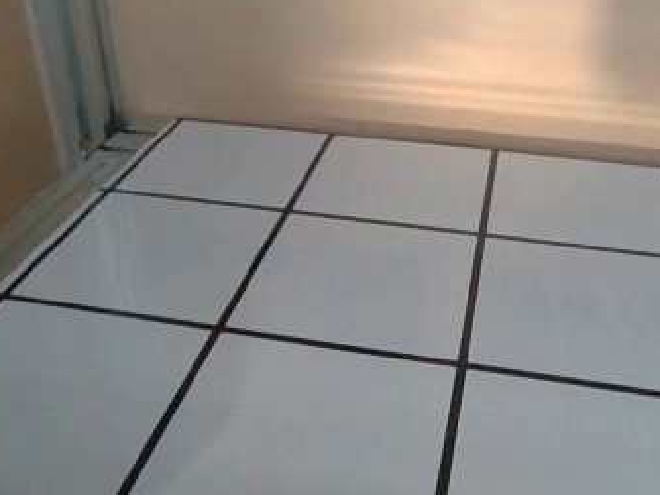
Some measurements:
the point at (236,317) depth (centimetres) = 33
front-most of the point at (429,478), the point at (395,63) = point at (429,478)
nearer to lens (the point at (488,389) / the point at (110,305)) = point at (488,389)
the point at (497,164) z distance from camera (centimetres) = 45
